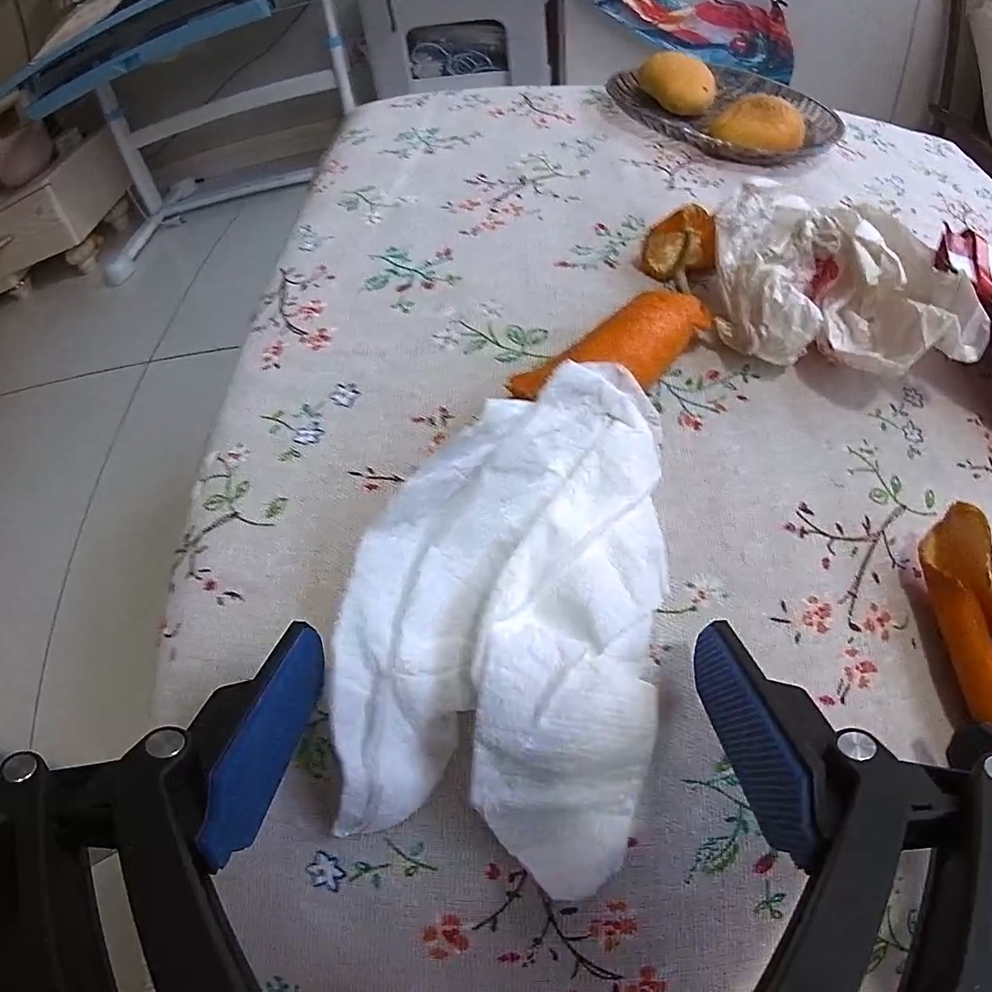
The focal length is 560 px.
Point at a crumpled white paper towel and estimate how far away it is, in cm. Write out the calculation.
Pixel: (509, 608)
Edges: (337, 613), (652, 637)
Size in pixels = √((652 - 337)² + (637 - 613)²) = 316 px
Real size ≈ 6.8 cm
Depth = focal length · real size / size in pixels = 560 · 6.8 / 316 = 12.1 cm
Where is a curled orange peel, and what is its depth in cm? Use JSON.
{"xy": [626, 334], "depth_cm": 15.2}
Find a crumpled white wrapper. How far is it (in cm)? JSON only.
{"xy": [829, 279], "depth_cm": 15.9}
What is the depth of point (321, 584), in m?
0.138
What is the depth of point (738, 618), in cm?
12.7
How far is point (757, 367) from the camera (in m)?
0.171
